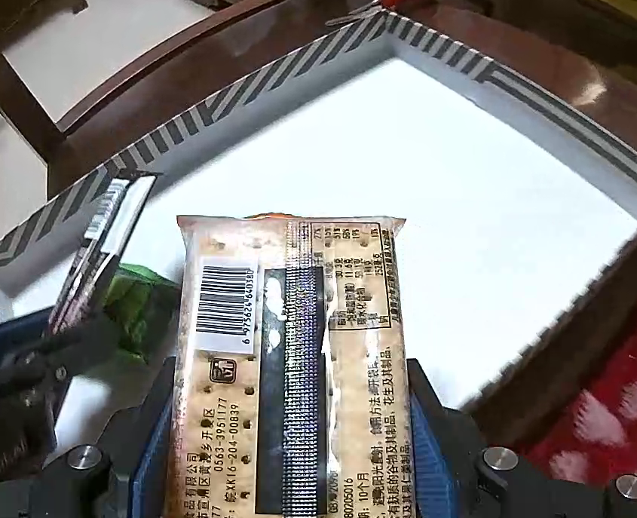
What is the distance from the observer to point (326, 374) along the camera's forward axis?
0.333ft

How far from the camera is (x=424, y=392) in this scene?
0.329 ft

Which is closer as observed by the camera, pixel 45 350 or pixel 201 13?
pixel 45 350

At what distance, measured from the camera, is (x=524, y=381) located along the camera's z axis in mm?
177

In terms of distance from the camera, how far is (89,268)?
178 mm

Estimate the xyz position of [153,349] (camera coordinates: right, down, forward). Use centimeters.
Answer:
(-7.8, 4.3, 20.8)

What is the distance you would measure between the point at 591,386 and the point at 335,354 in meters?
0.158

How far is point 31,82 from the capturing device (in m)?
1.313

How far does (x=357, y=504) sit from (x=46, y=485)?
6.1 cm

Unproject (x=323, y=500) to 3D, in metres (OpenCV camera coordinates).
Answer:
(0.002, 0.050, 0.087)

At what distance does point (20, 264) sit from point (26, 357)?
149mm

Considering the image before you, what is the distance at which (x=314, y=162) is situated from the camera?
26.5cm

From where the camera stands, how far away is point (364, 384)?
3.96 inches

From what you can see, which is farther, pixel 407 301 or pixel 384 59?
pixel 384 59

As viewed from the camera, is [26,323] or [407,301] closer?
[26,323]

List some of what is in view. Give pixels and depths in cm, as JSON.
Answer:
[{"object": "cracker pack", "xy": [295, 409], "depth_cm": 9.7}]

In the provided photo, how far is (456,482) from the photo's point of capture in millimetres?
74

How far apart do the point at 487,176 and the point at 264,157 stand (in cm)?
13.0
